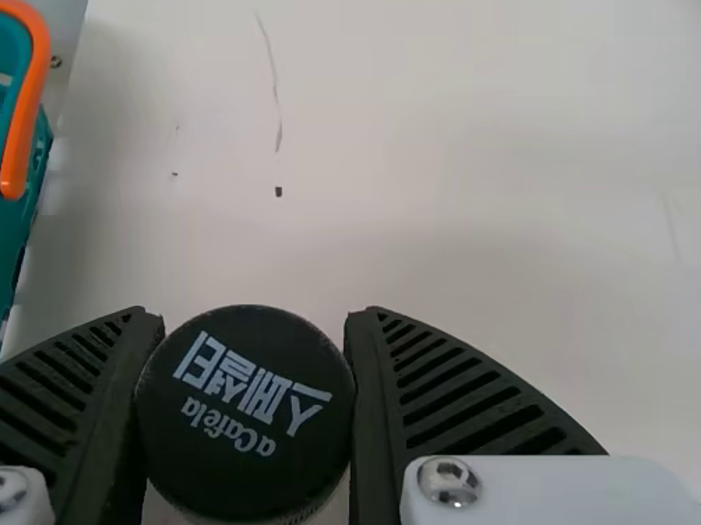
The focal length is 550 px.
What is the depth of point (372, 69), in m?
0.342
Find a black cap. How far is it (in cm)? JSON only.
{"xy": [246, 390], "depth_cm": 9.3}
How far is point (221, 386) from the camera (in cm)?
9.4
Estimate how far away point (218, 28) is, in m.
0.344
